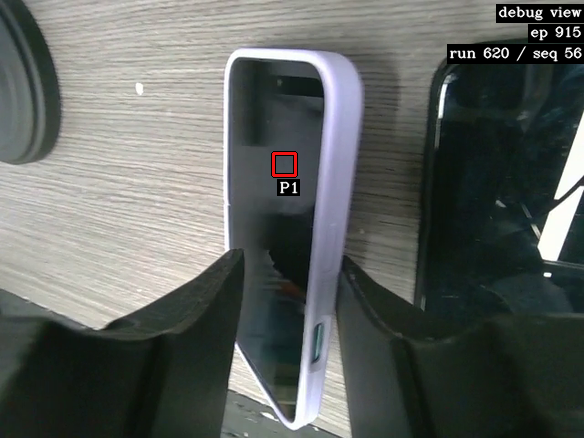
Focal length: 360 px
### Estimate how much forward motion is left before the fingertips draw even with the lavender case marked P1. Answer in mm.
9mm

